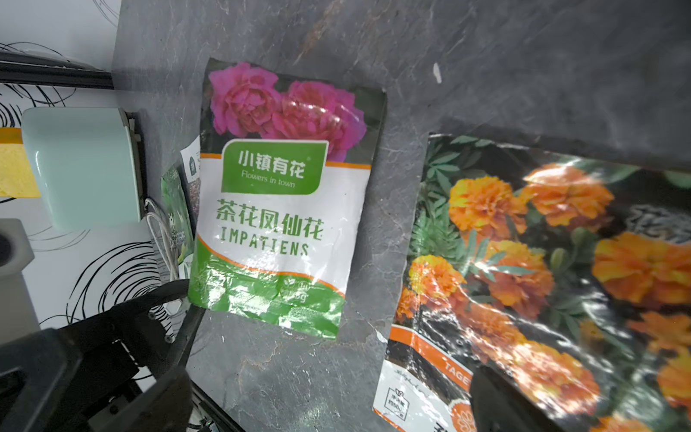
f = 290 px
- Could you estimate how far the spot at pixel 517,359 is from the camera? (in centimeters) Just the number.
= 13.3
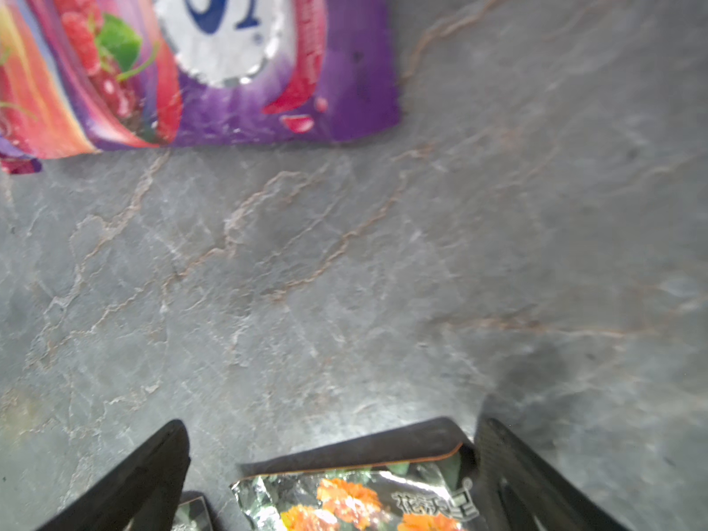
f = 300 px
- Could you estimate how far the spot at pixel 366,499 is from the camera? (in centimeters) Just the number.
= 11.0
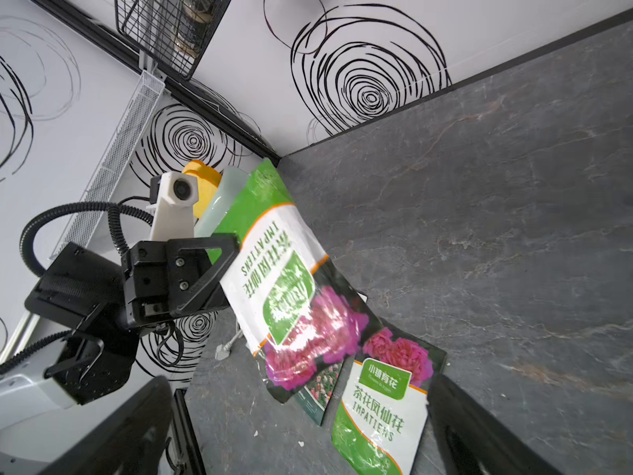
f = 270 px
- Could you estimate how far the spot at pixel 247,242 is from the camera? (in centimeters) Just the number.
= 21.5
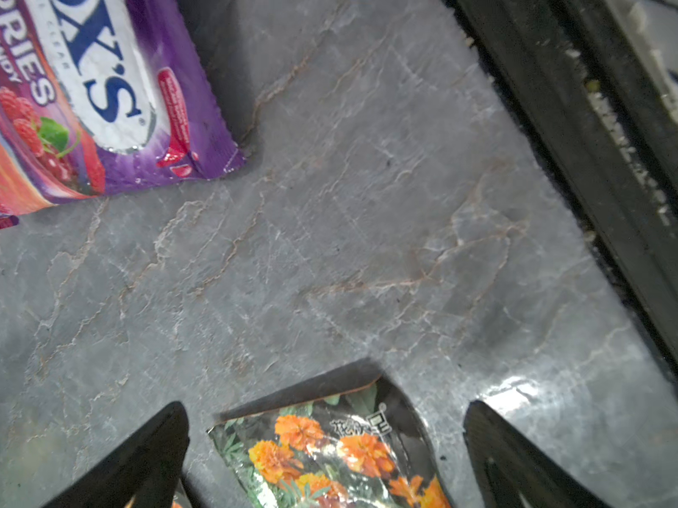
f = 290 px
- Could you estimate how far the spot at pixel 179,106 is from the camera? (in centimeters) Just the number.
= 10.7
